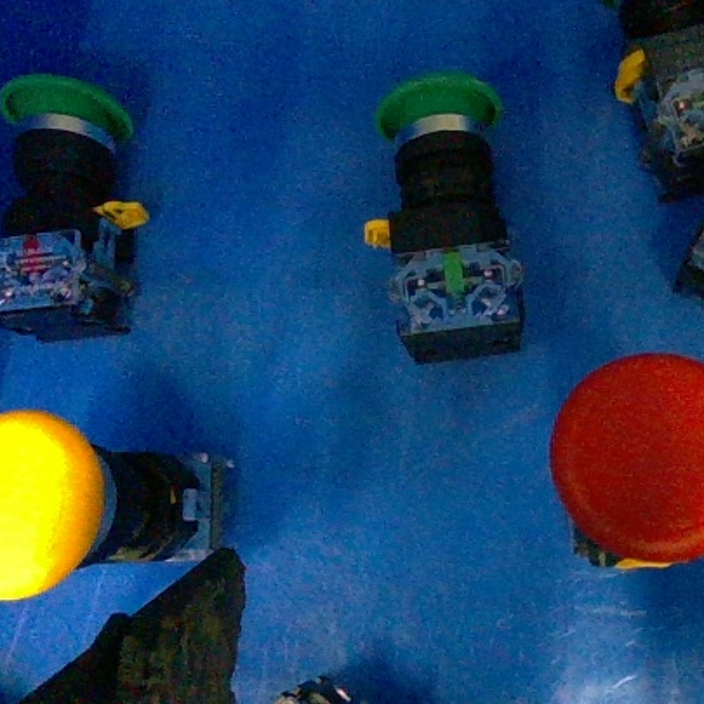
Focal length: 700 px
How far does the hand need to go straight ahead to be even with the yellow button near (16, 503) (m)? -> Approximately 0.027 metres.
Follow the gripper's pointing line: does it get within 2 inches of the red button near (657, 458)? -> Yes.
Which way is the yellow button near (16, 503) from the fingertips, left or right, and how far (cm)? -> From here, 9.2 centimetres to the left.
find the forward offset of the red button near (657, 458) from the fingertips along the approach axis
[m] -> Still 0.020 metres.
